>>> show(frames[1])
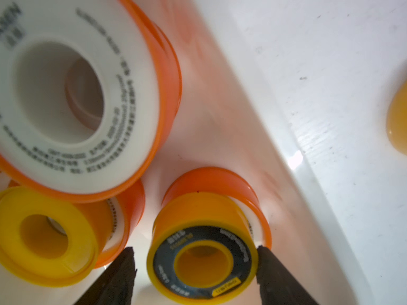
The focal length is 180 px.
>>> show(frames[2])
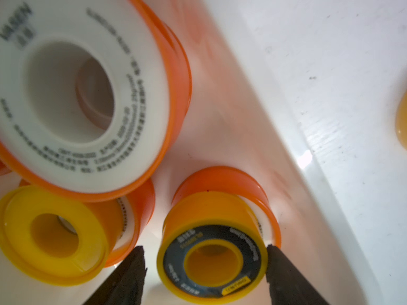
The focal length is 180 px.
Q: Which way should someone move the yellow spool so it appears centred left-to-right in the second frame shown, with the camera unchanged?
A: Right.
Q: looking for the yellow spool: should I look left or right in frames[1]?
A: Left.
